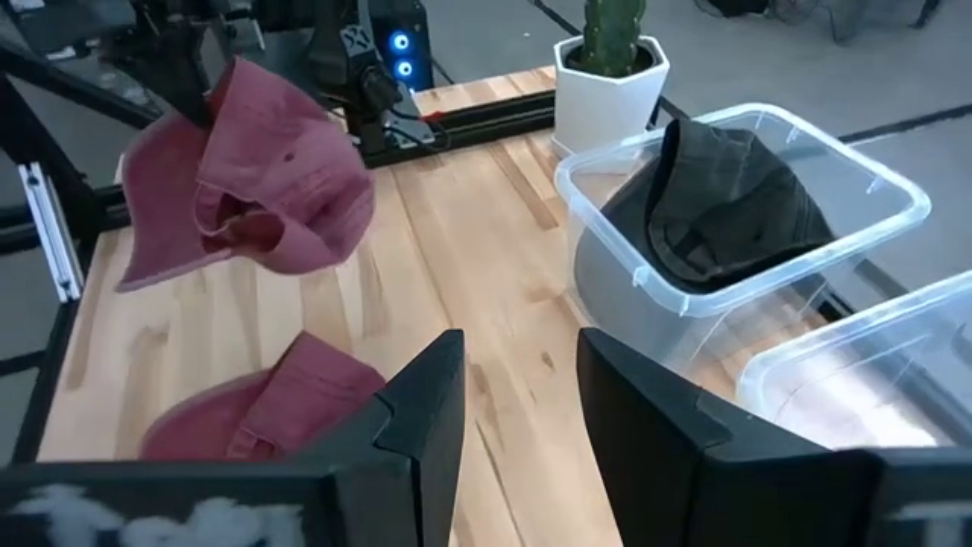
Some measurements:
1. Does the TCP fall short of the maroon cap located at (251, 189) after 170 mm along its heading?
Yes
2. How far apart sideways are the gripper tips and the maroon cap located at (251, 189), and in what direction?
Left: 194 mm
